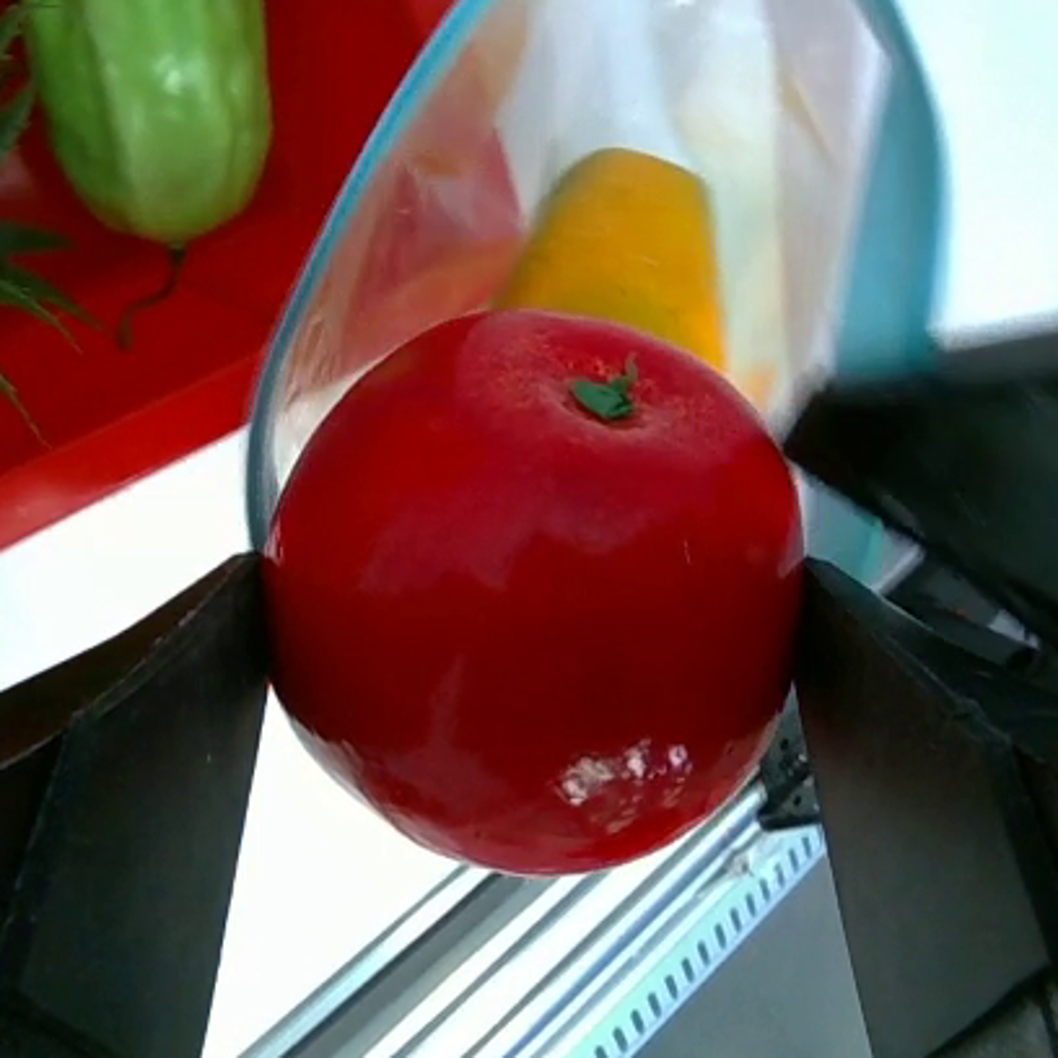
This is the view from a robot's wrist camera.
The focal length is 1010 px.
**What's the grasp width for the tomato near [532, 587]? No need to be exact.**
About 7 centimetres.

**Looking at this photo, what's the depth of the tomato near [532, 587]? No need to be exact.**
About 11 centimetres.

